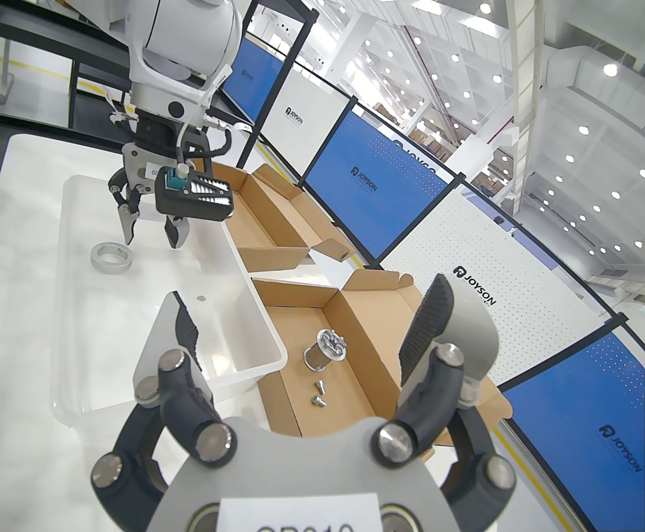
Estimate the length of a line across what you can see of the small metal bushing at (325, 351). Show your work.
True size: about 6.8 cm
Edge pixels: (312, 371), (338, 335)
Size in pixels = sqrt((338 - 312)^2 + (371 - 335)^2) = 44 px
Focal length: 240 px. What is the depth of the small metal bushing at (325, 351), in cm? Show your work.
Depth = focal length * true size / size in pixels = 240 * 6.8 / 44 = 37.1 cm
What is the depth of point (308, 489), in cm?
4.9
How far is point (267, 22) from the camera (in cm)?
433.1
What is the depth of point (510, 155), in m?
4.84
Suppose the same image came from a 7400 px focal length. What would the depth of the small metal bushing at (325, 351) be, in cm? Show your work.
Depth = focal length * true size / size in pixels = 7400 * 6.8 / 44 = 1143.6 cm
